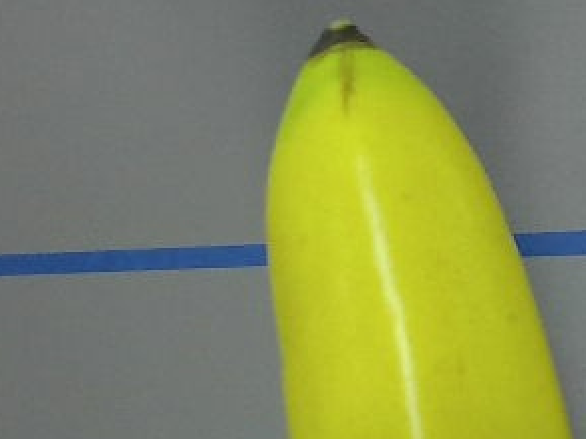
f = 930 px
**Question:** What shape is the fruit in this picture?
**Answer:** It is long and rounded, tapering to a narrow dark tip.

**Question:** Is the curved yellow banana seen at [413, 391] nearer to the camera than the spot at pixel [41, 172], or the other way round?
**Answer:** The curved yellow banana seen at [413, 391].

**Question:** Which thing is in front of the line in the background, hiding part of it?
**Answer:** The banana is in front of the line and hides its middle part.

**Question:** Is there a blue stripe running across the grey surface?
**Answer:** Yes, a blue stripe runs across the grey surface.

**Question:** Can you estimate how far the spot at pixel [278, 180] is from the curved yellow banana seen at [413, 391]?
**Answer:** 1.6 inches.

**Question:** Report the point-to-point distance between the spot at pixel [218, 238] and the spot at pixel [13, 129].
**Answer:** 4.4 inches.

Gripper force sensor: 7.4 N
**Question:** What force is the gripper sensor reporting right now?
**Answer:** 7.4 N

